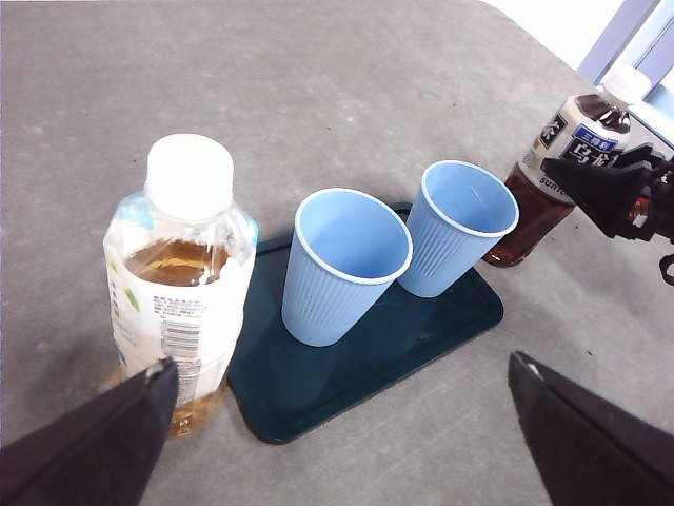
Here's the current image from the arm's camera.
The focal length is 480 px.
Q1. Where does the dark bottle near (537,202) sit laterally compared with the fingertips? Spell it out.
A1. Right: seventeen centimetres.

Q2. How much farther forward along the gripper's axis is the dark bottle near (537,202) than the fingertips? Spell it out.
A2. Thirty-two centimetres.

